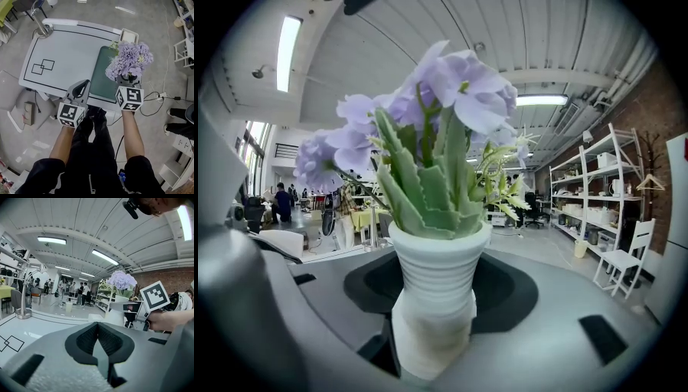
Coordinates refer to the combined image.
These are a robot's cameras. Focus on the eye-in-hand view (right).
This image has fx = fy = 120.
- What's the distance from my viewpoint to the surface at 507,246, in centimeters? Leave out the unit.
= 201.4
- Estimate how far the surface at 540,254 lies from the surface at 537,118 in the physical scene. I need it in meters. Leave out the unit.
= 2.948
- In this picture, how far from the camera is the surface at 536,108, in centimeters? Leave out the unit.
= 170.2
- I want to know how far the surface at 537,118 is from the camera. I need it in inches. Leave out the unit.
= 78.4
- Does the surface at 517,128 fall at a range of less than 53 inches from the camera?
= No
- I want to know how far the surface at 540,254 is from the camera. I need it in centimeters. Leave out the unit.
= 154.9
